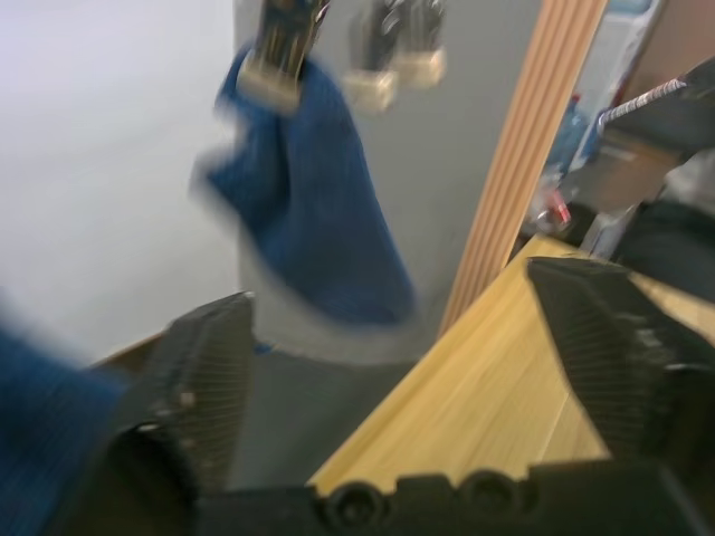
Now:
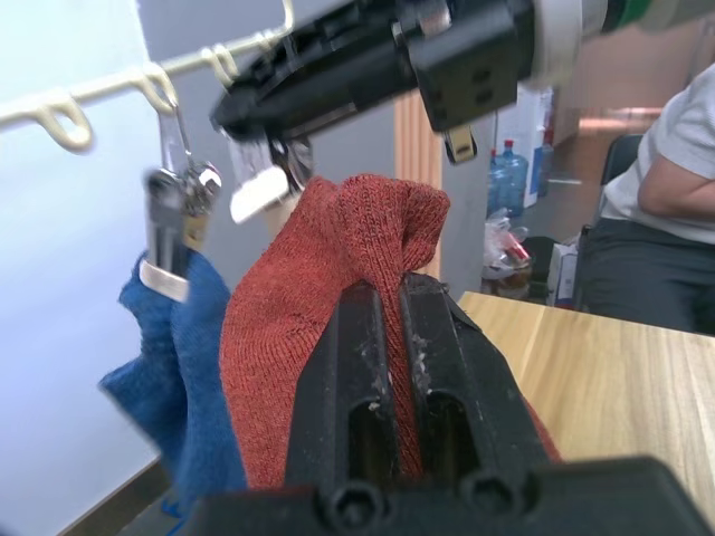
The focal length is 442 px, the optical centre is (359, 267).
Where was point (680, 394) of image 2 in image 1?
out of view
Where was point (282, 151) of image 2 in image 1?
moved
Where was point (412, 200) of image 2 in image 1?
moved
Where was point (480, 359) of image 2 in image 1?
on the gripper
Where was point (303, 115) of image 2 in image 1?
moved
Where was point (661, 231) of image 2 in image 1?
out of view
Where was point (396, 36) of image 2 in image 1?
out of view
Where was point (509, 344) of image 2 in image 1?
hidden
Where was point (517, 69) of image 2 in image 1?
moved
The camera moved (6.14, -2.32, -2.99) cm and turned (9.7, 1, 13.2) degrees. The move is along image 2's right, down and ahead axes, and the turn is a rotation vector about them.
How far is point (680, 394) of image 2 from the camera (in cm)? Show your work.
Match in image 1: out of view, so can't triangulate
Depth by eye ≈ 37.9 cm
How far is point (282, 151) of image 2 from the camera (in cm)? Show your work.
Match in image 1: it moved, so can't triangulate
Depth by eye ≈ 14.3 cm
